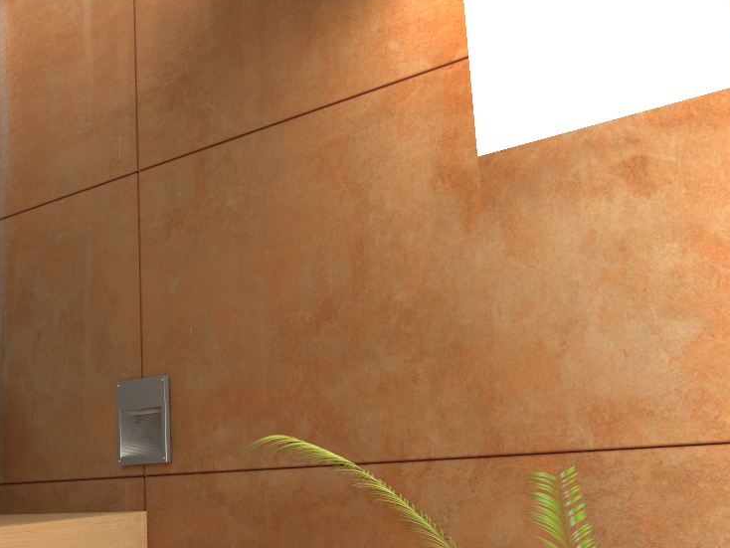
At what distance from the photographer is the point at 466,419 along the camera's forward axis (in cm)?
207

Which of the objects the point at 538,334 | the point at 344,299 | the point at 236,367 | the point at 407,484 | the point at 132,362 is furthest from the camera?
the point at 132,362

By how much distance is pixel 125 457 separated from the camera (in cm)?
269

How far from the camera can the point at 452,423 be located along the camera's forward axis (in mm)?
2091

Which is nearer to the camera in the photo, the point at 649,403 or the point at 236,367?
the point at 649,403

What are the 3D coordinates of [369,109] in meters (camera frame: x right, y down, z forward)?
(0.01, -0.43, 2.36)

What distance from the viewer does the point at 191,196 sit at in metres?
2.70

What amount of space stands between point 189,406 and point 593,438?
4.03 feet

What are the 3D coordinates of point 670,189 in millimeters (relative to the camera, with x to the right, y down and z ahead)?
(642, -177, 1875)

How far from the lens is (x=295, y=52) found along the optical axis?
8.31 feet

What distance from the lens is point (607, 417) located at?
1883 mm

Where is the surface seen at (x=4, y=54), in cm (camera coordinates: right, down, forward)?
(-138, -84, 340)

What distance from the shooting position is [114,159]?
2935 mm

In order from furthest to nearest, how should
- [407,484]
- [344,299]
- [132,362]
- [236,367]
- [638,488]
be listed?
[132,362] → [236,367] → [344,299] → [407,484] → [638,488]

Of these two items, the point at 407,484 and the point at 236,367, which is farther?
the point at 236,367

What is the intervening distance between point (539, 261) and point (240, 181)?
0.98 metres

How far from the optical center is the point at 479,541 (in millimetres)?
2009

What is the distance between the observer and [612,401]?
74.1 inches

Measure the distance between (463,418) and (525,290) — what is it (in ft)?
1.09

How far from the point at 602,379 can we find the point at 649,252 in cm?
29

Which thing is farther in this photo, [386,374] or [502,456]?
[386,374]

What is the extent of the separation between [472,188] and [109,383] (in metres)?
1.38

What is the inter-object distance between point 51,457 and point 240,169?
47.2 inches
